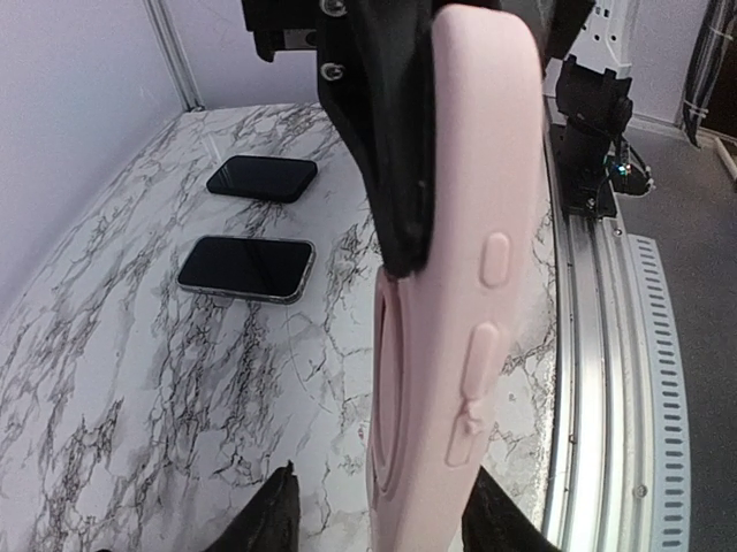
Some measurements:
Q: If I drew a straight line from point 312,528 to point 168,368, how long would it be?
a: 42.6 cm
b: 20.4 cm
c: 4.7 cm
d: 9.8 cm
A: b
Q: If I drew a straight line from point 674,224 to point 623,28, how long would it be?
a: 24.2 cm
b: 54.6 cm
c: 16.1 cm
d: 36.3 cm
A: a
Q: If I drew a straight line from point 633,97 to point 334,177, how long would it be?
a: 18.2 cm
b: 10.6 cm
c: 31.4 cm
d: 54.0 cm
A: d
Q: How far from the camera would you say point 674,224 is?
a: 76.0 cm
b: 37.8 cm
c: 152.5 cm
d: 306.4 cm
A: b
Q: Out of point 168,368 and point 633,97, which is closer in?
a: point 168,368
b: point 633,97
A: a
Q: What distance separates point 623,28 from the camera?
a: 27.4 cm
b: 16.9 cm
A: a
